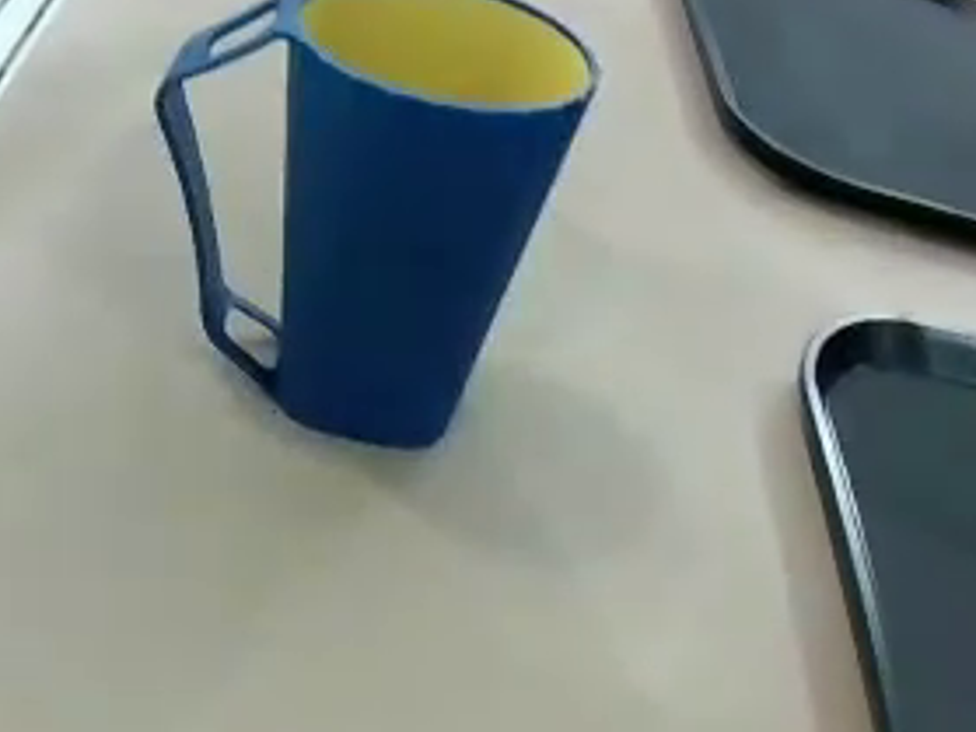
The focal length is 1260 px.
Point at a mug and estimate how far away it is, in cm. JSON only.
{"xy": [477, 113], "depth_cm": 28.0}
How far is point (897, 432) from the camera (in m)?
0.411
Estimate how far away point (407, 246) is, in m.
0.310
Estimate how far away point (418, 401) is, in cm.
35.3
